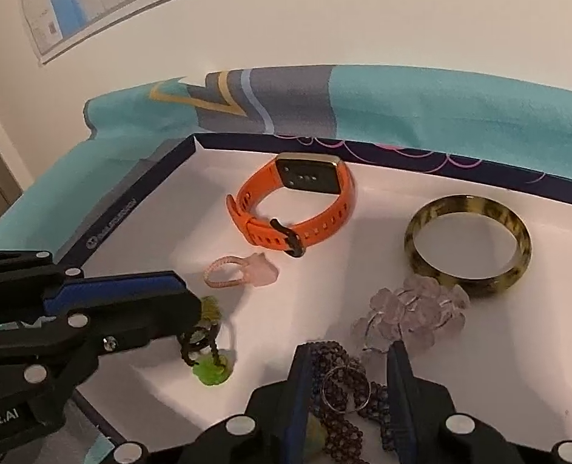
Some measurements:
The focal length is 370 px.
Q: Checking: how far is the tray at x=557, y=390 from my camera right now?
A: The camera is 10.2 centimetres from the tray at x=557, y=390.
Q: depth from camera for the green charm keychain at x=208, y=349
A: I'd estimate 15.5 centimetres.
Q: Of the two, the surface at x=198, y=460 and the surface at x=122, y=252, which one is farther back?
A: I'd go with the surface at x=122, y=252.
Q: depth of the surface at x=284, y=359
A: About 15.0 centimetres from the camera.
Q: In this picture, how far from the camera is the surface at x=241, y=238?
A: About 20.8 centimetres from the camera.
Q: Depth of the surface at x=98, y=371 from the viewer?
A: 17.1 centimetres.
